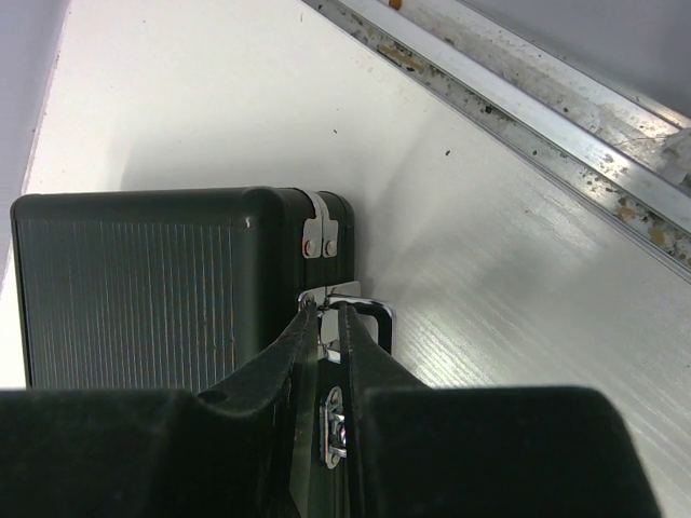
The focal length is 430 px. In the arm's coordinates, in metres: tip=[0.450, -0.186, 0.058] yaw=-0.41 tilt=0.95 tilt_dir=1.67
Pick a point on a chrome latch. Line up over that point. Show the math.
Chrome latch: pixel (332, 420)
Spot straight below the gripper: (390, 299)
Gap right in the image ≈ -0.010 m
Gap up in the image ≈ -0.046 m
Image right, in the arm's axes = (cos(yaw), sin(yaw)) = (cos(-0.41), sin(-0.41)) = (0.917, -0.399)
Image up, in the arm's axes = (-sin(yaw), cos(yaw)) = (0.399, 0.917)
Move = gap right × image right + gap up × image up = -0.010 × (0.917, -0.399) + (-0.046) × (0.399, 0.917) = (-0.028, -0.038) m
New position = tip + move = (0.450, -0.186) + (-0.028, -0.038) = (0.422, -0.224) m
Length of the move = √((-0.028)² + (-0.038)²) = 0.047 m
Lined up already (within 0.02 m)? 0.047 ≥ 0.02, so no
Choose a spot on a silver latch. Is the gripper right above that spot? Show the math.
Silver latch: pixel (320, 231)
Spot straight below the gripper: (390, 299)
Gap right in the image ≈ -0.011 m
Gap up in the image ≈ 0.030 m
Image right, in the arm's axes = (cos(yaw), sin(yaw)) = (cos(-0.41), sin(-0.41)) = (0.917, -0.399)
Image up, in the arm's axes = (-sin(yaw), cos(yaw)) = (0.399, 0.917)
Move = gap right × image right + gap up × image up = -0.011 × (0.917, -0.399) + 0.030 × (0.399, 0.917) = (0.002, 0.032) m
New position = tip + move = (0.450, -0.186) + (0.002, 0.032) = (0.452, -0.154) m
Length of the move = √(0.002² + 0.032²) = 0.032 m
Lined up (within 0.02 m)? 0.032 ≥ 0.02, so no
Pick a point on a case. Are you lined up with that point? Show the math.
Case: pixel (162, 288)
Spot straight below the gripper: (390, 299)
Gap right in the image ≈ -0.069 m
Gap up in the image ≈ 0.007 m
Image right, in the arm's axes = (cos(yaw), sin(yaw)) = (cos(-0.41), sin(-0.41)) = (0.917, -0.399)
Image up, in the arm's axes = (-sin(yaw), cos(yaw)) = (0.399, 0.917)
Move = gap right × image right + gap up × image up = -0.069 × (0.917, -0.399) + 0.007 × (0.399, 0.917) = (-0.060, 0.034) m
New position = tip + move = (0.450, -0.186) + (-0.060, 0.034) = (0.390, -0.152) m
Length of the move = √((-0.060)² + 0.034²) = 0.069 m
Lined up (within 0.02 m)? 0.069 ≥ 0.02, so no
